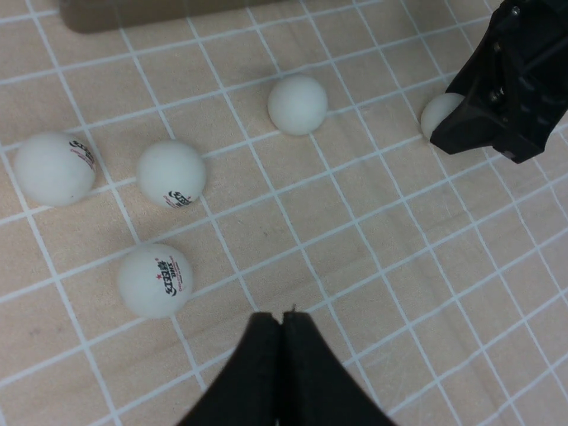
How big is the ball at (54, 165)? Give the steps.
Physical span ≈ 3.9 cm
Edges: (54, 132), (54, 206)
Span in the image = 206 - 132 = 74 px
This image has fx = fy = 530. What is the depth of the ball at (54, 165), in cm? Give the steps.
Distance from the camera = focal length × physical span / span in the image = 530 × 3.9 / 74 = 27.9 cm
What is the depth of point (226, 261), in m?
0.333
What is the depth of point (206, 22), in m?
0.380
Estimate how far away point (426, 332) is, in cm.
37.2
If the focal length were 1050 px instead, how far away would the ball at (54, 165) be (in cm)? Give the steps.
Distance from the camera = focal length × physical span / span in the image = 1050 × 3.9 / 74 = 55.3 cm
